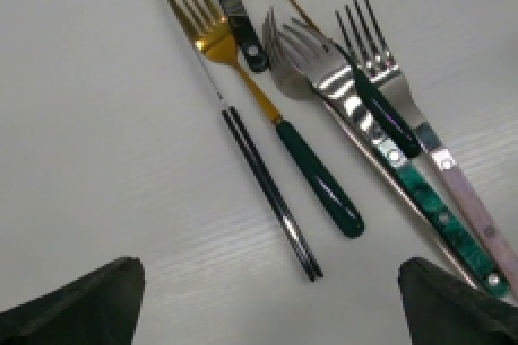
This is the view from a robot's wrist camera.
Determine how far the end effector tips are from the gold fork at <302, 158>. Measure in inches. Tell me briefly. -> approx 5.5 in
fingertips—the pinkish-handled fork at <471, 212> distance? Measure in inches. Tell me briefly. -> My estimate: 6.6 in.
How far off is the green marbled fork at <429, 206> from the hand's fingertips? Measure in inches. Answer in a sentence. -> The fingertips are 6.0 in from the green marbled fork at <429, 206>.
